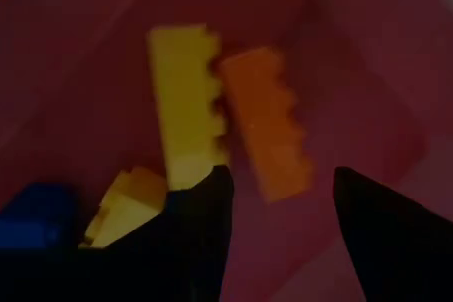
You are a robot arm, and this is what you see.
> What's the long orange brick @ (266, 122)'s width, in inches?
Something like 0.9 inches.
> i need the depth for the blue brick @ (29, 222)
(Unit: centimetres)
It's roughly 12.9 centimetres from the lens.
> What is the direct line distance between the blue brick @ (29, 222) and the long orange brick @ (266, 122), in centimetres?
Approximately 10.4 centimetres.
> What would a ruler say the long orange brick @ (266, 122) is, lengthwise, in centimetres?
Around 6.2 centimetres, longest side.
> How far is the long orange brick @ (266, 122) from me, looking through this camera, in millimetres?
It's roughly 128 millimetres from the lens.
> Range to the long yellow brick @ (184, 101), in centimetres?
12.4 centimetres or so.
